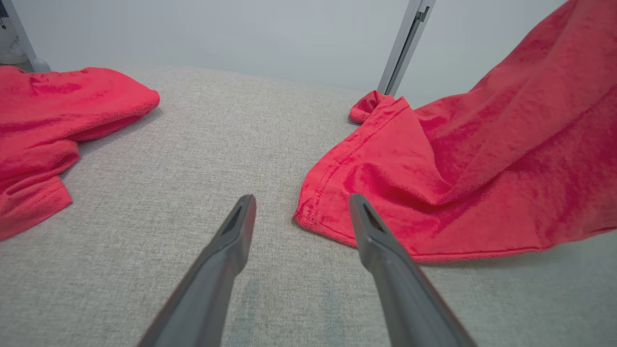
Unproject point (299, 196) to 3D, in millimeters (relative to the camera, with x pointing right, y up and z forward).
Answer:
(-5, -22, 179)

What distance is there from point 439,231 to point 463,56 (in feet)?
2.228

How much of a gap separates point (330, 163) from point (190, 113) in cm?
16.7

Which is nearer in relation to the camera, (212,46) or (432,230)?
(432,230)

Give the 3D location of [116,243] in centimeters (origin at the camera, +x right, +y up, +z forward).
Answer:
(-11.8, -4.7, 14.5)

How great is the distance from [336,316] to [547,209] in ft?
0.525

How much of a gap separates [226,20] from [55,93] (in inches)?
17.76

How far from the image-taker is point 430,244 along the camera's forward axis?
0.165m

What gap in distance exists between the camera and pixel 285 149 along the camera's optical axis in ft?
0.762

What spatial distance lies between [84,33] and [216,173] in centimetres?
69.4

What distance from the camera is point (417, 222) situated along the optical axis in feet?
0.579

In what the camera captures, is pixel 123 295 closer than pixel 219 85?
Yes

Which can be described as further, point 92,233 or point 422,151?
point 422,151

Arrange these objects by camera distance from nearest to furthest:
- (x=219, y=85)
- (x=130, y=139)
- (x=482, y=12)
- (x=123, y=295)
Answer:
1. (x=123, y=295)
2. (x=130, y=139)
3. (x=219, y=85)
4. (x=482, y=12)

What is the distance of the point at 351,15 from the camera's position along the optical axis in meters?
0.565

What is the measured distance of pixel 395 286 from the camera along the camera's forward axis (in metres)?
0.064

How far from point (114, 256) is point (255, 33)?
1.930 feet

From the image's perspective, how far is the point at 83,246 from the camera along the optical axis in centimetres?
14.0

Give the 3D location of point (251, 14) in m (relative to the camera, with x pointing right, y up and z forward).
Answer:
(-0.128, 0.365, 0.555)

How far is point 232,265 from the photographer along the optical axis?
2.95 inches

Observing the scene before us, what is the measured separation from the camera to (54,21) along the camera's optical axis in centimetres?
54.0

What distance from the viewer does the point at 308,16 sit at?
0.562 meters

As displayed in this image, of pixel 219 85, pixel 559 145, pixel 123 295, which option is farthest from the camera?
pixel 219 85
